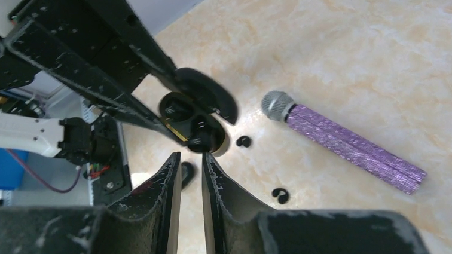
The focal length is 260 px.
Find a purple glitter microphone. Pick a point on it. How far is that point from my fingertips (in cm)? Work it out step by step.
Where the fingertips would meet: at (191, 157), depth ≈ 14.9 cm
Purple glitter microphone: at (393, 170), depth ≈ 32.8 cm
Forward = object depth - fingertip depth = 32.8 - 14.9 = 17.9 cm
Right of the fingertips ≈ 25.4 cm
Down from the fingertips ≈ 4.2 cm
Total distance = √(forward² + right² + down²) = √(17.9² + 25.4² + 4.2²) = 31.4 cm
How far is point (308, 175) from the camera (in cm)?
40.9
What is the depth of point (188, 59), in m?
0.599
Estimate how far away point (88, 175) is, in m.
0.643
